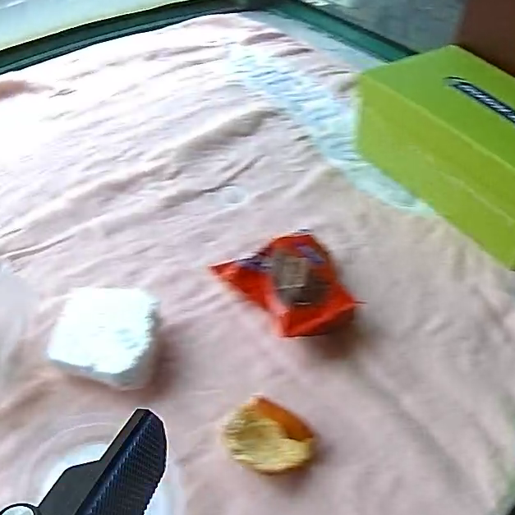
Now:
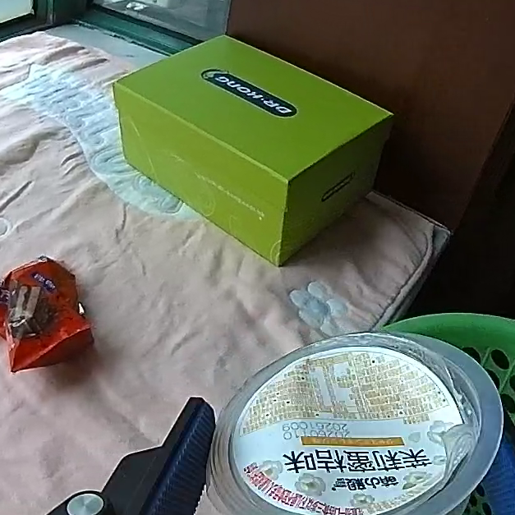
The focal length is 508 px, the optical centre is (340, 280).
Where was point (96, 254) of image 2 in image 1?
[344, 235]
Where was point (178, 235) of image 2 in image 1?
[420, 228]
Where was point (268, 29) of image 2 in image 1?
[498, 47]
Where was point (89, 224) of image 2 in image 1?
[332, 206]
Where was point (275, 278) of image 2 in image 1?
[513, 281]
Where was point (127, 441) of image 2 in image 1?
[394, 416]
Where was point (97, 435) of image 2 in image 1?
[363, 408]
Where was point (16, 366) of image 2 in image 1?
[286, 332]
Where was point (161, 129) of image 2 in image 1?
[412, 126]
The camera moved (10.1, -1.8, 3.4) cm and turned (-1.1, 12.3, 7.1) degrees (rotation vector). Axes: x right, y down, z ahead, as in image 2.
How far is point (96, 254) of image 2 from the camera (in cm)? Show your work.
Same point in image 1: (344, 235)
Lens distortion: too large to triangulate
Estimated depth ≈ 36.0 cm
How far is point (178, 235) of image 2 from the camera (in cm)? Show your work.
Same point in image 1: (420, 228)
Lens distortion: too large to triangulate
Estimated depth ≈ 39.5 cm
